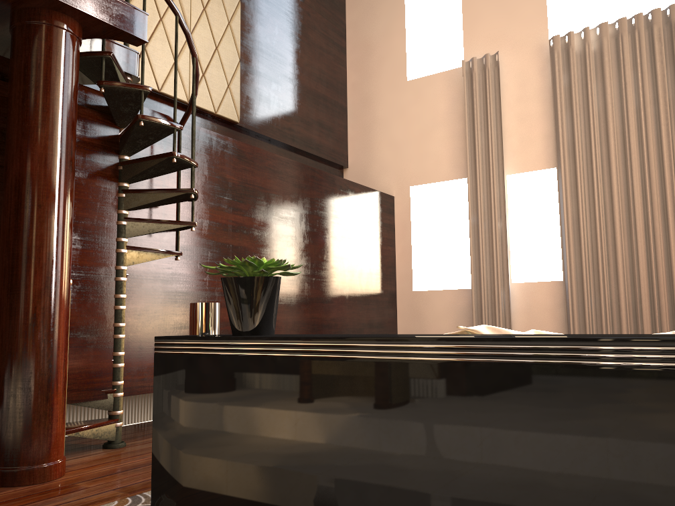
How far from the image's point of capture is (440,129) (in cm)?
629

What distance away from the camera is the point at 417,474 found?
111cm

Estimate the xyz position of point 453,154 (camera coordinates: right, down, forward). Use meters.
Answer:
(1.20, -1.02, 6.18)

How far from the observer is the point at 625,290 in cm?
506

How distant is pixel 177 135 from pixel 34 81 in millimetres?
1223

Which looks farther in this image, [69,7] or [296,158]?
[296,158]

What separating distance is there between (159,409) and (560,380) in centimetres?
100

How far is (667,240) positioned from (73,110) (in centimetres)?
458

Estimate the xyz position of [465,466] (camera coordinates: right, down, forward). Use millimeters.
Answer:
(229, 384, 1065)

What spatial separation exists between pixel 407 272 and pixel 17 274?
427 cm

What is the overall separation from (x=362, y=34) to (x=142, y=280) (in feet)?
14.9

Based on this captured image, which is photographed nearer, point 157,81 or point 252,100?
point 157,81

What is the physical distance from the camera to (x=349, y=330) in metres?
5.56

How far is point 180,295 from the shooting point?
388 cm

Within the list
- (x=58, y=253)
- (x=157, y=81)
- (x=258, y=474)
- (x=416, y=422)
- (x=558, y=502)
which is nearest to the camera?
(x=558, y=502)

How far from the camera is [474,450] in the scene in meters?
1.06

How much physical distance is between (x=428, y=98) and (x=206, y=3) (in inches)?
99.1

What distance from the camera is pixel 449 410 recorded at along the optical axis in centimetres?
109

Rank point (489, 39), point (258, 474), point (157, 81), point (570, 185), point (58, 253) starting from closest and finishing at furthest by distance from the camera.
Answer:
point (258, 474), point (58, 253), point (157, 81), point (570, 185), point (489, 39)

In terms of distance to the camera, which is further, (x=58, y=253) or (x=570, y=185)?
(x=570, y=185)

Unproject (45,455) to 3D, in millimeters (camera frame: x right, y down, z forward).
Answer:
(-1308, 908, 2660)

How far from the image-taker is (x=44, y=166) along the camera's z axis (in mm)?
2771

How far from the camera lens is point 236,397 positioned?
54.3 inches
